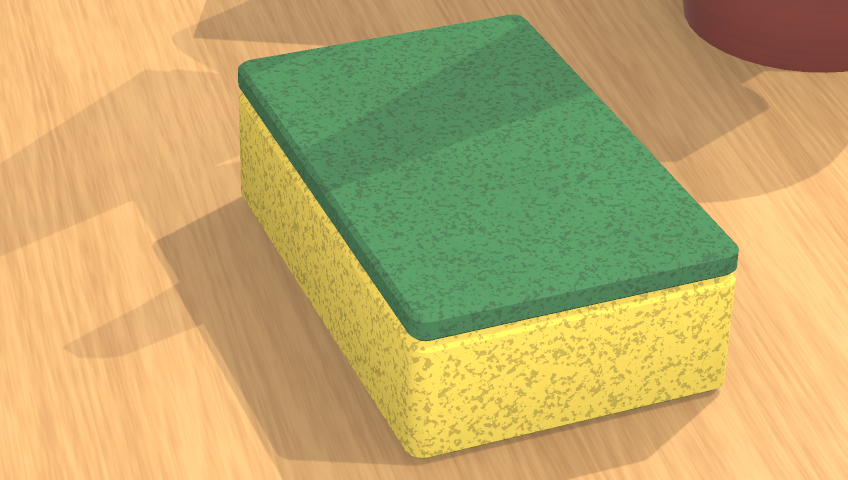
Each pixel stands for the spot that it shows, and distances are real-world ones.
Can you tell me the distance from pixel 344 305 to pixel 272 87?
59mm

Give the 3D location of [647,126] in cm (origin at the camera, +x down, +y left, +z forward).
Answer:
(-2.7, -5.4, 57.2)

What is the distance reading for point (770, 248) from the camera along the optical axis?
528mm

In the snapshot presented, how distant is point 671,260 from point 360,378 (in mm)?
69

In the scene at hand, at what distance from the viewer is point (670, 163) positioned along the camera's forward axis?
0.558m

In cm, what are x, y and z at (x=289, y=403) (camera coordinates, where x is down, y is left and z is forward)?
(3.3, 2.7, 47.6)

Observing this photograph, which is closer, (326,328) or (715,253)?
(715,253)

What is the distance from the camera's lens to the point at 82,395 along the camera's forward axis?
0.477 meters

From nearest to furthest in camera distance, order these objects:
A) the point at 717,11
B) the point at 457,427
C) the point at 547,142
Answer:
the point at 457,427
the point at 547,142
the point at 717,11

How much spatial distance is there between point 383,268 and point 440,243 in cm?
1.4

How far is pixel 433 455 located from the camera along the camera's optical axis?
1.507ft

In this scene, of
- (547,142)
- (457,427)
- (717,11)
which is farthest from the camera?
(717,11)

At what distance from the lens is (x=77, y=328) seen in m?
0.496

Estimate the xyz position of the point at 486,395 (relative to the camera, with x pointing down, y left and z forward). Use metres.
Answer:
(0.030, -0.012, 0.456)

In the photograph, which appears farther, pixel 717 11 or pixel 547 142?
pixel 717 11

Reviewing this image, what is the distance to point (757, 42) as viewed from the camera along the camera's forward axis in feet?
1.952

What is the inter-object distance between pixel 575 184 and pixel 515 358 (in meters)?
0.046

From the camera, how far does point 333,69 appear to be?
1.707 ft

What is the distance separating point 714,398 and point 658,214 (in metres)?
0.040

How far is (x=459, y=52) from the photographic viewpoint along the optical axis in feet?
1.732

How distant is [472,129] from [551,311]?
62 millimetres

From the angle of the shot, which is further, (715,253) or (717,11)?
(717,11)

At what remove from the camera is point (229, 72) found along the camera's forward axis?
0.590m
